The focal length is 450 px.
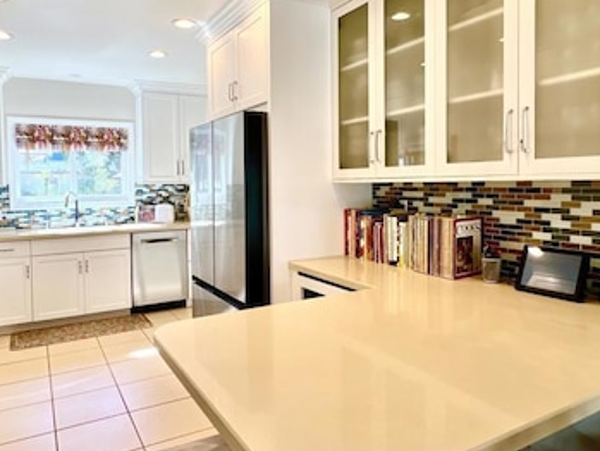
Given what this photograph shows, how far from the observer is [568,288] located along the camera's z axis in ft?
5.78

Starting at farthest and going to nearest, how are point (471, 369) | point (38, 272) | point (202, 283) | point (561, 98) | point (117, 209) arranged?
1. point (117, 209)
2. point (38, 272)
3. point (202, 283)
4. point (561, 98)
5. point (471, 369)

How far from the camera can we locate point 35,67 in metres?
3.89

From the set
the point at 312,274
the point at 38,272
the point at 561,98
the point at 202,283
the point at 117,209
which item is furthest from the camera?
the point at 117,209

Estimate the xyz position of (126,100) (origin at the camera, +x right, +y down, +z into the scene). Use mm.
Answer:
(-1921, -1375, 4725)

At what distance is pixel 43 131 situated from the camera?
171 inches

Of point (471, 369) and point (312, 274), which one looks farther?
point (312, 274)

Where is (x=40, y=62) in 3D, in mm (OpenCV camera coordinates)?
(-2313, -1445, 3736)

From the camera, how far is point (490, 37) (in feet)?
5.74

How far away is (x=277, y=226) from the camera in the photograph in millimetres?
2491

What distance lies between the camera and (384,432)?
84 centimetres

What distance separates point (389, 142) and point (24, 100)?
383cm

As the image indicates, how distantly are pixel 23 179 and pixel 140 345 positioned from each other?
2.18 meters

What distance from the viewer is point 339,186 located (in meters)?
2.71

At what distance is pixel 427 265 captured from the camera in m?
2.20

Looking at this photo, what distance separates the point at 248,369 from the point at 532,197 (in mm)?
1524

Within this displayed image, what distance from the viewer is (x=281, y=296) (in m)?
2.55

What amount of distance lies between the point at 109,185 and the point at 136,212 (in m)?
0.42

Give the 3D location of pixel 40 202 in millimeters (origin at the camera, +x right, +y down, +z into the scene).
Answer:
(-2673, -246, 4402)

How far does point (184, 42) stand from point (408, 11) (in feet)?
6.15

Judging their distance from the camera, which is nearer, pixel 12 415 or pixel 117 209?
pixel 12 415

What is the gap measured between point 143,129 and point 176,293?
173cm

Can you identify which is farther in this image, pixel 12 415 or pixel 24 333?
pixel 24 333
